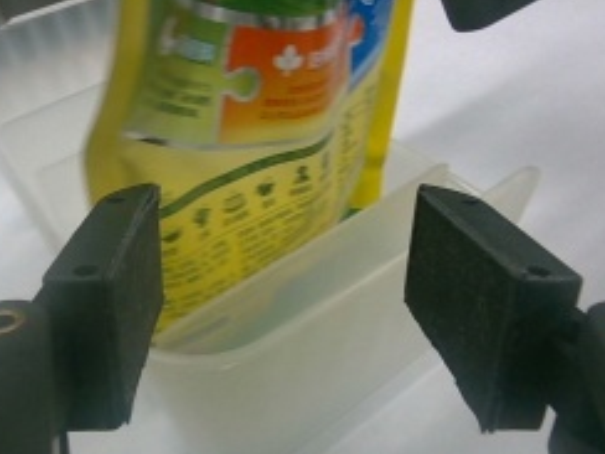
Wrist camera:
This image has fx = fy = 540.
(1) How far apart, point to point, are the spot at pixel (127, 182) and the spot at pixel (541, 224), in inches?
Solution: 8.5 inches
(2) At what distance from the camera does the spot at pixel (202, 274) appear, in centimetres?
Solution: 15.7 centimetres
